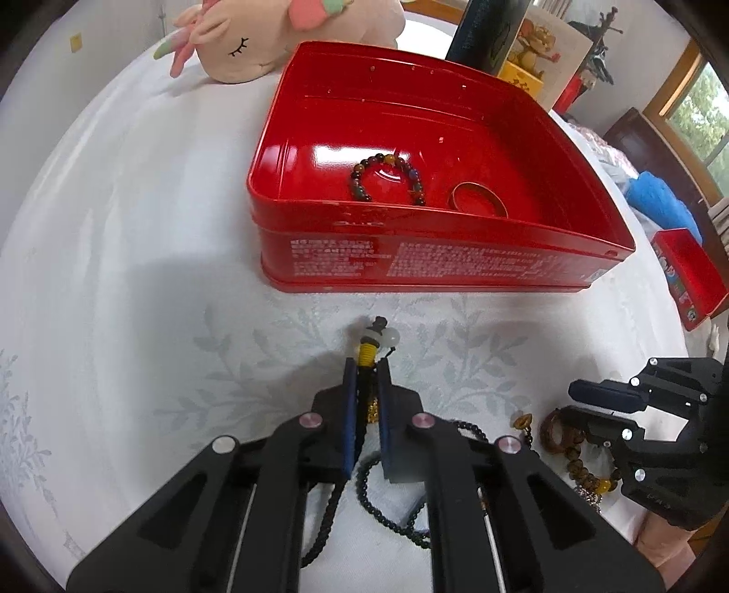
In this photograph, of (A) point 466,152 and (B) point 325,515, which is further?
(A) point 466,152

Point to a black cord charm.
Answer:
[372,342]

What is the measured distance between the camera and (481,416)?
0.134 m

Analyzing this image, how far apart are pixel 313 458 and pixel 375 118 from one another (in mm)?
271

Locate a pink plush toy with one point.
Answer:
[273,32]

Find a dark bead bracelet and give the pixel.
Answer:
(387,178)

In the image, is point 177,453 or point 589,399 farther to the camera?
point 589,399

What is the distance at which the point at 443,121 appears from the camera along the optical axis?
0.823 ft

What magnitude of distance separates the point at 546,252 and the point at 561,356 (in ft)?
0.275

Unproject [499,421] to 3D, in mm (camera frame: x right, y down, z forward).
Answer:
(76, 68, 134)

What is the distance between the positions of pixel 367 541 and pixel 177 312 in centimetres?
15.4

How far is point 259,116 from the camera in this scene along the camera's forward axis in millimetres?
204

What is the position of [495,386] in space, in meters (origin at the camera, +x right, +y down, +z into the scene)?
(0.075, 0.049, 0.142)

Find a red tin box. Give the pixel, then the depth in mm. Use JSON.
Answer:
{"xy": [455, 269], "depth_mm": 134}

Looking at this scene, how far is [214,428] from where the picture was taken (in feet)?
0.360

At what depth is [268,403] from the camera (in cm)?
12.0

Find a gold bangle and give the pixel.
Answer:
(479, 200)

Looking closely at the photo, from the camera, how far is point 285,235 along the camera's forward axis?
9.9 cm

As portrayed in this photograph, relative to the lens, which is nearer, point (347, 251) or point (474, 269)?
point (347, 251)

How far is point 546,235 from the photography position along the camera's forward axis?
0.360 feet

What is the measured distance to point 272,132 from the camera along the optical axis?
0.379 feet

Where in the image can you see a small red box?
(687,278)

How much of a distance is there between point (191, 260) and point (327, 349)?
96mm
